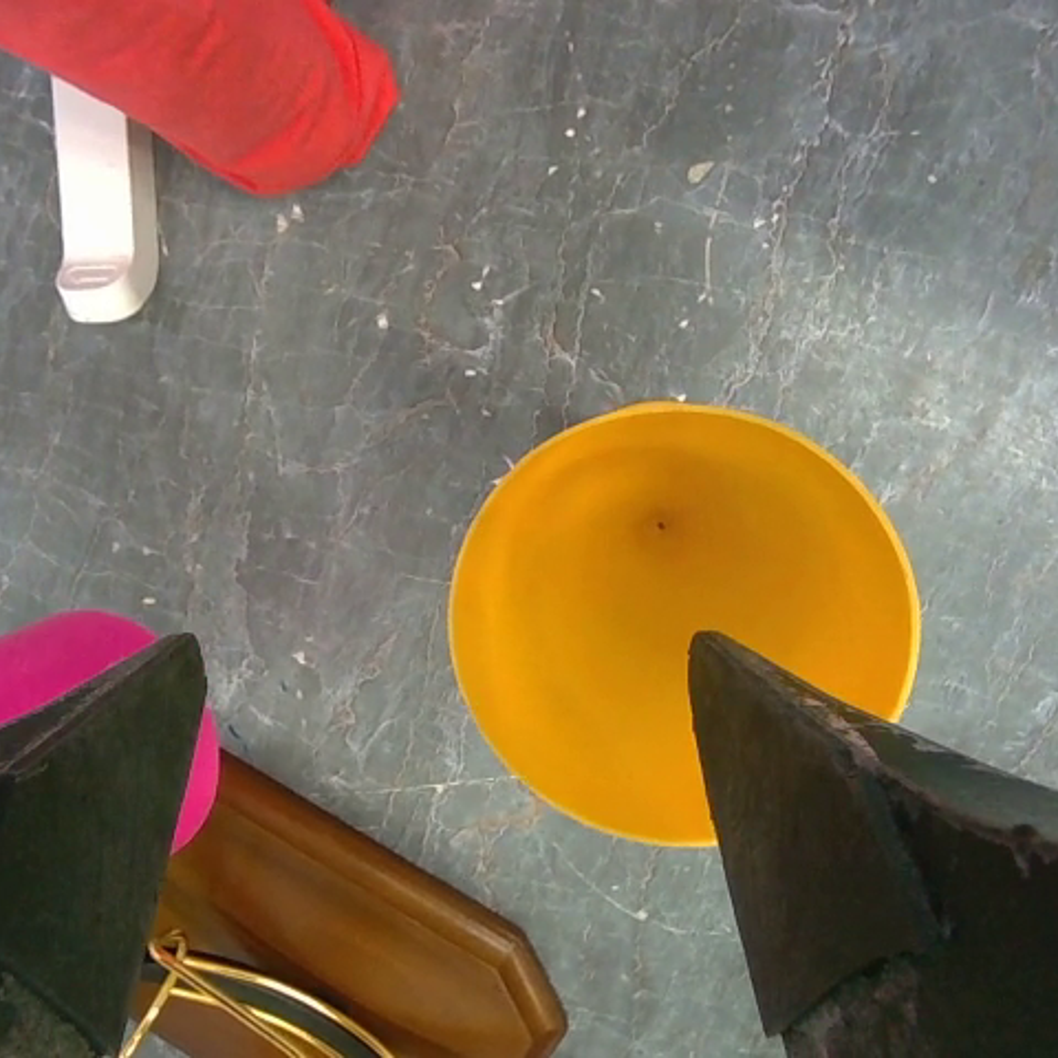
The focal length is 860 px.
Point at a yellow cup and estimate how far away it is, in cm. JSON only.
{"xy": [664, 523], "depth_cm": 25.9}
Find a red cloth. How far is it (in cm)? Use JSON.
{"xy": [267, 89], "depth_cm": 22.5}
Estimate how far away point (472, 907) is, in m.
0.35
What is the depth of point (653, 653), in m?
0.22
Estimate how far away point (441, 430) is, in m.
0.33
